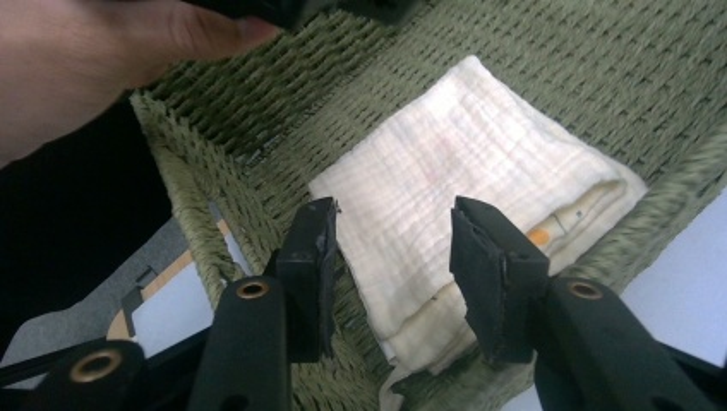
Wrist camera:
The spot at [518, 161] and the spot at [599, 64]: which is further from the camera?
the spot at [599, 64]
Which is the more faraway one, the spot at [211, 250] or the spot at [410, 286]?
the spot at [410, 286]
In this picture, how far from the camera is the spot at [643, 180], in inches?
approximately 7.7 in
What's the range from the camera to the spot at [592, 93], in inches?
approximately 9.1 in
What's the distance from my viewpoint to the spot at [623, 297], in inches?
approximately 7.0 in
